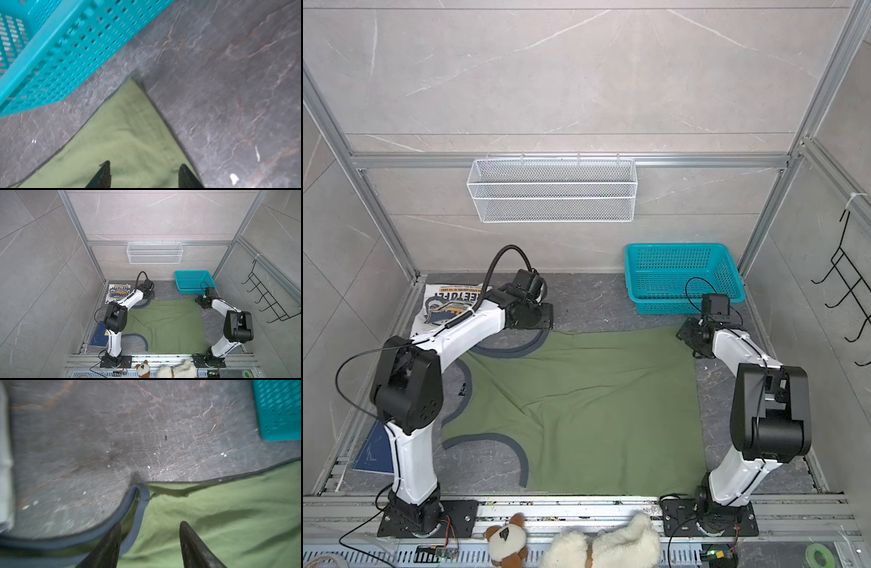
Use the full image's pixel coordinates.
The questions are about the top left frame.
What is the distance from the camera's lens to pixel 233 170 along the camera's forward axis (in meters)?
0.131

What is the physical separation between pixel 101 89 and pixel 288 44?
0.720ft

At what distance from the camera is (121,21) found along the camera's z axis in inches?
5.09

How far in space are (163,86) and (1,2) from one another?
319mm

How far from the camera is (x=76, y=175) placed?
0.193 m

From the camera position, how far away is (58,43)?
9.9 centimetres

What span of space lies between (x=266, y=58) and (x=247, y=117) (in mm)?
57

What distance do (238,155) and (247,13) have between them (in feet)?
0.456

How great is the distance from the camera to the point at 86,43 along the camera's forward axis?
0.119 m

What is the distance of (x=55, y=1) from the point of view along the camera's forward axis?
0.226 meters

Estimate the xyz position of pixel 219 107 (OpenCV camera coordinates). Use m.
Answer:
(0.075, 0.015, 0.139)

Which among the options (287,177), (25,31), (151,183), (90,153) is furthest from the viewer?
(25,31)

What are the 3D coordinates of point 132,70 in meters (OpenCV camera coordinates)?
(-0.026, -0.031, 0.175)

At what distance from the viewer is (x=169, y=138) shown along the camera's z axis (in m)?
0.153

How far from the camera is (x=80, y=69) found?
15.3 centimetres

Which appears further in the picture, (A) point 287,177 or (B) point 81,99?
(B) point 81,99

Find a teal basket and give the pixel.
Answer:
[32,44]
